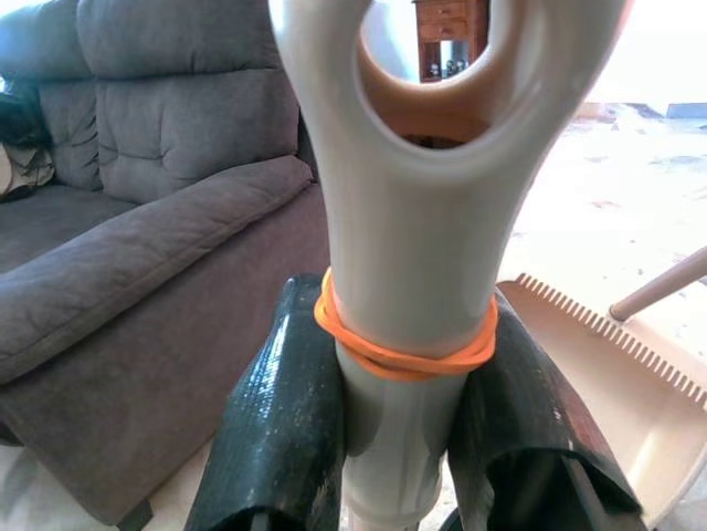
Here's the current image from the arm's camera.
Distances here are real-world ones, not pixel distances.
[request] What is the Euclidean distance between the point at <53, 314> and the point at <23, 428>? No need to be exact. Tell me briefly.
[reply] 15 cm or so.
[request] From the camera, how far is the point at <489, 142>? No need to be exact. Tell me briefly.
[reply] It's roughly 7 cm from the lens.
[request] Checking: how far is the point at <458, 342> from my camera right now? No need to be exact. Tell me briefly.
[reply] It's 6 cm away.
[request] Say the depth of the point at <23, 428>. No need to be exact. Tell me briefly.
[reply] Roughly 59 cm from the viewpoint.
